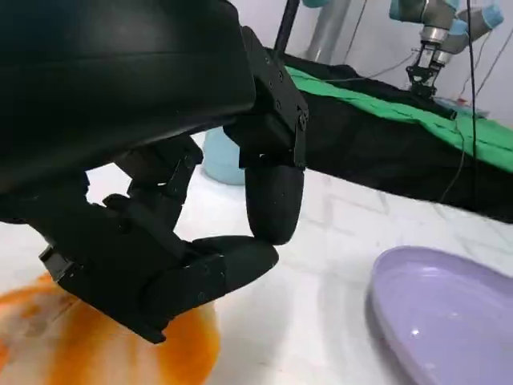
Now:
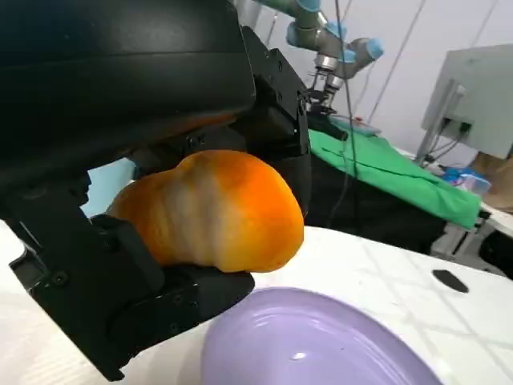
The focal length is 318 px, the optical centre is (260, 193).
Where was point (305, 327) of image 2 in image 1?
[456, 289]
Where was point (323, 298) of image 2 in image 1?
[473, 263]
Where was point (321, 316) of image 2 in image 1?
[472, 280]
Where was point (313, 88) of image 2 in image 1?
[417, 65]
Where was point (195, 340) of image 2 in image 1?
[350, 285]
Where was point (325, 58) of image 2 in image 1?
[434, 31]
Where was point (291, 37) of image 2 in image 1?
[394, 8]
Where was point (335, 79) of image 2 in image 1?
[441, 54]
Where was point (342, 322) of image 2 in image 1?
[497, 289]
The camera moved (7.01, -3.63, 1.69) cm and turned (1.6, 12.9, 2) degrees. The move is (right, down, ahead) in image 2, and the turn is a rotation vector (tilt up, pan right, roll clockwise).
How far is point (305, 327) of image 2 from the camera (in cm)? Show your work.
Same point in image 1: (456, 289)
Lens distortion: small
Without the rotation = (456, 289) rotated by (-1.6, -12.9, -2) degrees = (372, 283)
Disparity in x = 372 - 305 = 67 px
Pixels from centre = 372 - 260 = 112 px
Depth = (focal length × move right - pixels from centre × move ahead) / disparity = (318 × 7.01 - 112 × 1.69) / 67 = (2229.18 - 189.28) / 67 = 2039.9 / 67 = 30.4 cm
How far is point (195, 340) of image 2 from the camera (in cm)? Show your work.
Same point in image 1: (350, 285)
Lens distortion: small
Without the rotation = (350, 285) rotated by (-1.6, -12.9, -2) degrees = (280, 289)
Disparity in x = 280 - 195 = 85 px
Pixels from centre = 280 - 260 = 20 px
Depth = (focal length × move right - pixels from centre × move ahead) / disparity = (318 × 7.01 - 20 × 1.69) / 85 = (2229.18 - 33.8) / 85 = 2195.38 / 85 = 25.8 cm
